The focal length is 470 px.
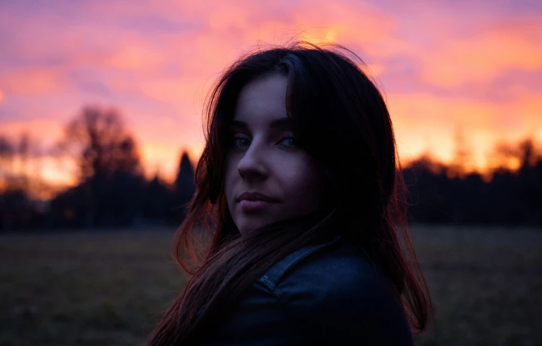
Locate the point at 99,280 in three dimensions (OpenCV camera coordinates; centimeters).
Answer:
(-468, 294, 1293)

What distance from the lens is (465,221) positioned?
5409 centimetres

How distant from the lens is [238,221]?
139 centimetres

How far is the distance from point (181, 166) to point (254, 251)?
5594cm

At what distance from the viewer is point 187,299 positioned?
1250 mm

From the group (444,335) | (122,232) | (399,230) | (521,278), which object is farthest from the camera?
(122,232)

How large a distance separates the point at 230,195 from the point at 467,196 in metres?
56.9

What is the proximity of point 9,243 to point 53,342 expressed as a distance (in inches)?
1008

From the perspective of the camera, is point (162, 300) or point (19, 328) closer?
point (19, 328)

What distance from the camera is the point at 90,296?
420 inches

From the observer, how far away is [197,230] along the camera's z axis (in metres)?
2.24

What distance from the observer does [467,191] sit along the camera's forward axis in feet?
176

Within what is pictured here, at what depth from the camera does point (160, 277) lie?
13.6 m

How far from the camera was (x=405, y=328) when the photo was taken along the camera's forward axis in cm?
120

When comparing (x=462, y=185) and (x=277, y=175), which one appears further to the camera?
(x=462, y=185)

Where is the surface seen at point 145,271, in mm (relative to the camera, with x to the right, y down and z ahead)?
(-3966, 3108, 14977)

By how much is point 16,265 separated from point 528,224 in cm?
5144

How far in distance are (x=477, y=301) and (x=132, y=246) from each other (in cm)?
1953

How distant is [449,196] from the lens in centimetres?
5362

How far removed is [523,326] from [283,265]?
8063 millimetres

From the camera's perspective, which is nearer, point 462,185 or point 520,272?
point 520,272

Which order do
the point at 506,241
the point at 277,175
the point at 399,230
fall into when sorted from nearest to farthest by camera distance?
the point at 277,175 → the point at 399,230 → the point at 506,241

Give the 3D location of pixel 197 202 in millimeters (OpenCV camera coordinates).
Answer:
(-274, 109, 1770)
